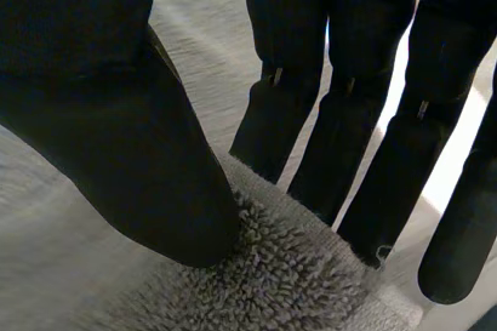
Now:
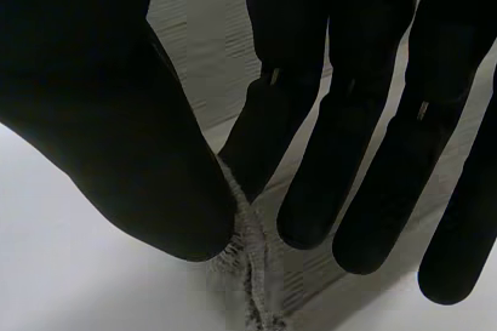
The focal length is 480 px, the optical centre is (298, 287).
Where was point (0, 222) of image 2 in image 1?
out of view
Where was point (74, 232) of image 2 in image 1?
out of view
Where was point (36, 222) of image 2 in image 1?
out of view
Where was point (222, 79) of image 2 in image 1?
out of view
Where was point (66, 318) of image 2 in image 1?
out of view
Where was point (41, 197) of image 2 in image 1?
out of view
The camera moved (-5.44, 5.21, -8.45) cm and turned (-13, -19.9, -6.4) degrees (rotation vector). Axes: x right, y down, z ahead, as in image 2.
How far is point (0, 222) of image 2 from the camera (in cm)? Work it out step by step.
Same point in image 1: out of view, so can't triangulate
Depth by eye ≈ 17.3 cm
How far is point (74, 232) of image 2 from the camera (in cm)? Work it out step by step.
Same point in image 1: out of view, so can't triangulate
Depth by eye ≈ 18.0 cm
